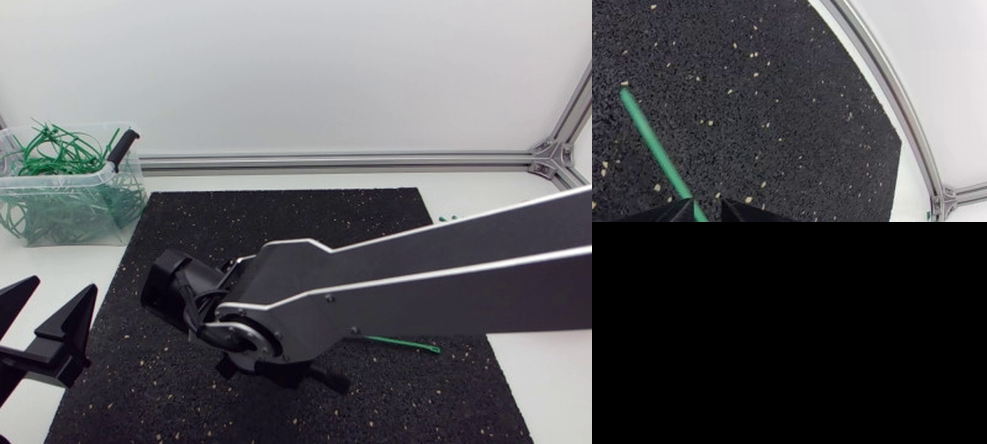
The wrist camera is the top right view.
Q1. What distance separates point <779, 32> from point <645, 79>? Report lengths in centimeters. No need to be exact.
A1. 17 cm

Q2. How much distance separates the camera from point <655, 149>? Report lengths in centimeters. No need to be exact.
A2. 15 cm

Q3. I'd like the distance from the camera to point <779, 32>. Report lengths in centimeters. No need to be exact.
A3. 29 cm

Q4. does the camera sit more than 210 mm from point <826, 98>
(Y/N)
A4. Y

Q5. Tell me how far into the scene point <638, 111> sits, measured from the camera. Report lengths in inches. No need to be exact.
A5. 6 in

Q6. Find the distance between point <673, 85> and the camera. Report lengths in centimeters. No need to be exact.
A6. 17 cm

